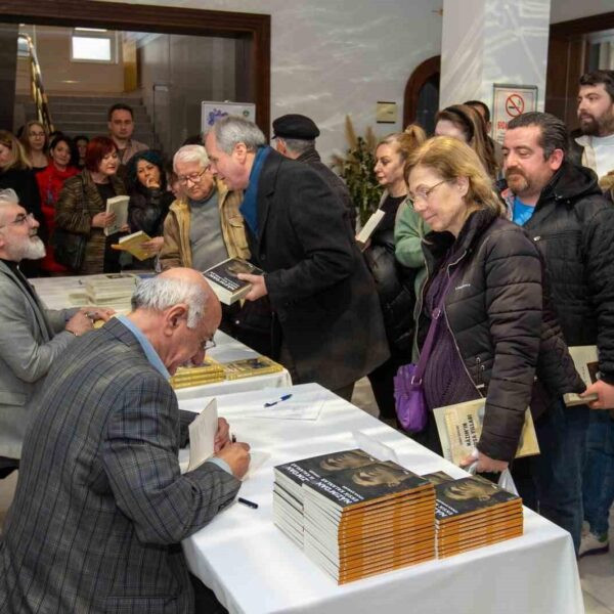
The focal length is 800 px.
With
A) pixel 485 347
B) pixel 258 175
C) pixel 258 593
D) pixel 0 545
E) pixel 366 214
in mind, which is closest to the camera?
pixel 258 593

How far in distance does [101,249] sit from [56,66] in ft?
35.7

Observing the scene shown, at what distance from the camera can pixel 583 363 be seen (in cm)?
259

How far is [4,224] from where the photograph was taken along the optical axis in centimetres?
291

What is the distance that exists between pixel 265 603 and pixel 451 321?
107 cm

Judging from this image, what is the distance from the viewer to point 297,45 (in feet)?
24.5

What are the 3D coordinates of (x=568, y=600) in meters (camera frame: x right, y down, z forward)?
(0.58, 0.65, 1.78)

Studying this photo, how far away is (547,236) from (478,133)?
1121mm

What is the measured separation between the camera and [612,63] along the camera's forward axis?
775cm

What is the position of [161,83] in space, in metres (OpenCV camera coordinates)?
(-2.13, -3.26, 11.67)

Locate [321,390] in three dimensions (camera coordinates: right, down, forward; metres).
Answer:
(0.05, 0.29, 2.78)

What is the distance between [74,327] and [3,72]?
8993 mm

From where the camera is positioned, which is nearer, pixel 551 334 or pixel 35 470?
pixel 35 470

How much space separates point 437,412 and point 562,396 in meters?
0.48

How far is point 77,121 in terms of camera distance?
1298 centimetres

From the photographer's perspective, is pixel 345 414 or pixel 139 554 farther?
pixel 345 414

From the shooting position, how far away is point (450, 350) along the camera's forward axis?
232cm

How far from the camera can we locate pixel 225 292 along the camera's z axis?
9.84 feet

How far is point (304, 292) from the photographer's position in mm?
3082

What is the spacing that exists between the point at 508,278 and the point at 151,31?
5971 mm

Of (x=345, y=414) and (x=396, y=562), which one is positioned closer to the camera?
(x=396, y=562)

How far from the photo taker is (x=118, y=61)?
15266 millimetres

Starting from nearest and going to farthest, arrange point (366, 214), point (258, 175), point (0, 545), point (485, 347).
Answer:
point (0, 545)
point (485, 347)
point (258, 175)
point (366, 214)
